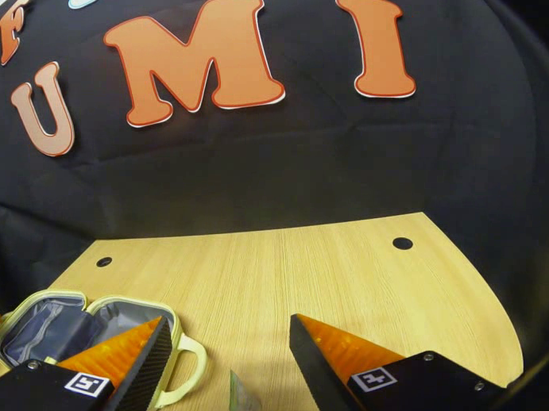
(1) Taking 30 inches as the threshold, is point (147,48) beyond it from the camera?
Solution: nope
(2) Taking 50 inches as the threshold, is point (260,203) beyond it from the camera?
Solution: nope
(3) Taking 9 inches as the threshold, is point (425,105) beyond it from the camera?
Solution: yep
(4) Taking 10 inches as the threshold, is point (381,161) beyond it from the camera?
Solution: yep
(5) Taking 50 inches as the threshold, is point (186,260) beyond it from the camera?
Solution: nope
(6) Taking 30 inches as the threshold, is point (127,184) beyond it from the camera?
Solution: nope
